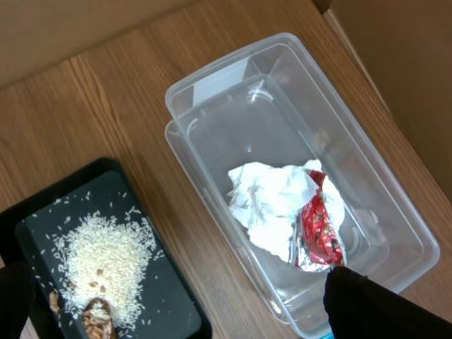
> Measured only along the gripper's pointing direction, how far away from the fingertips is the tub at column 256, row 132, in centimeters?
Approx. 37.0 cm
> Determine the lateral and vertical displacement of the end effector required to align it with the black tray at column 165, row 282 in the tool frame. (in centimeters)
2.2 cm left; 24.4 cm down
> How far forward, along the gripper's axis, is the black tray at column 165, row 282 from the tips of the jaws, in centimeters?
Approx. 23.3 cm
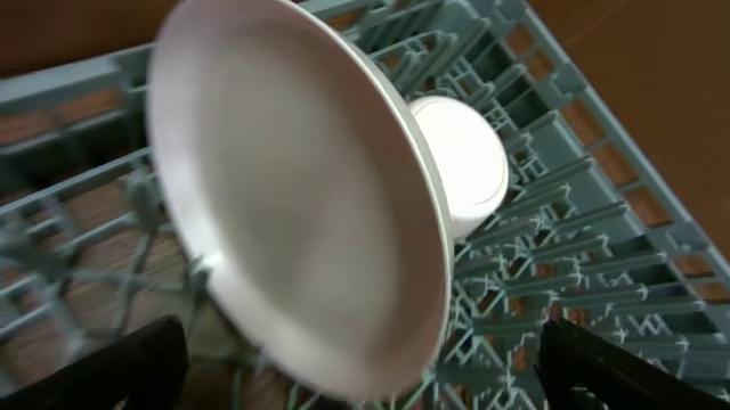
> Measured only along the gripper's pointing direction, how far away from the fingertips is the large pale plate at column 286, row 194, in centimeters?
Approx. 9.5 cm
> How far forward, along the gripper's axis, is the white bowl at column 468, row 154 from the tips of the jaws, in centimeters?
Approx. 18.5 cm
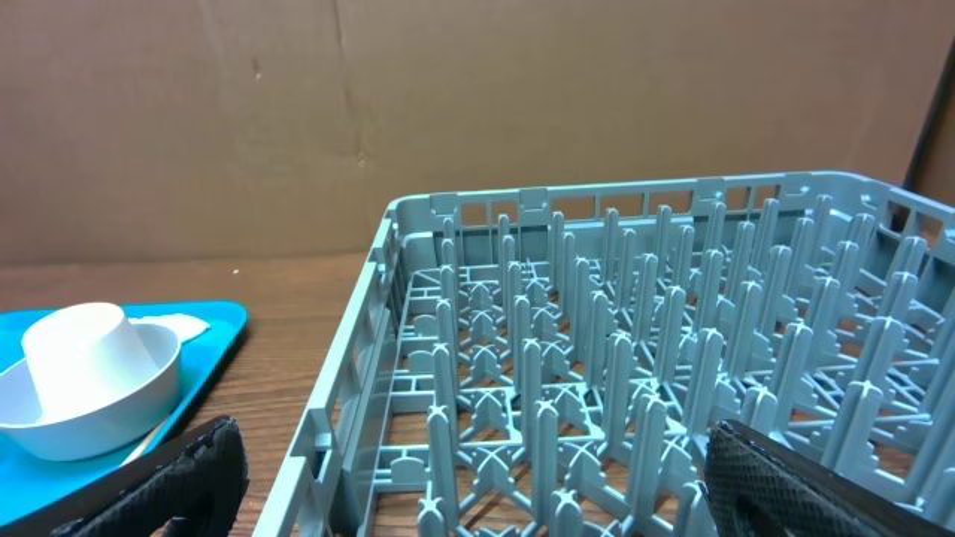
> Measured only along the gripper's pointing direction, how far away from the fingertips is the cup at column 75, row 351, in centimeters?
Approx. 19.5 cm
